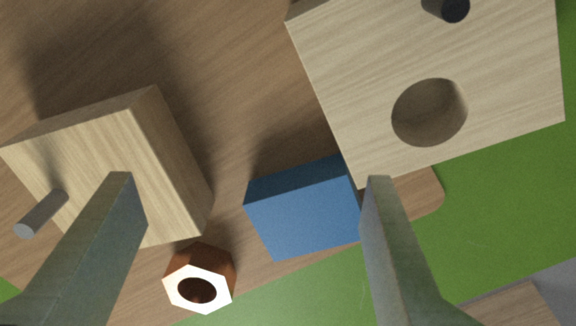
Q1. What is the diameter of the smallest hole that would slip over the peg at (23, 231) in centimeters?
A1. 0.9 centimetres

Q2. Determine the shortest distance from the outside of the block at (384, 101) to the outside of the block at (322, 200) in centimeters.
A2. 0.4 centimetres

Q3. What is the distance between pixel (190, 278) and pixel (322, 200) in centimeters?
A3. 11.7 centimetres

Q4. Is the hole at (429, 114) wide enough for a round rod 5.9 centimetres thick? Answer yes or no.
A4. no

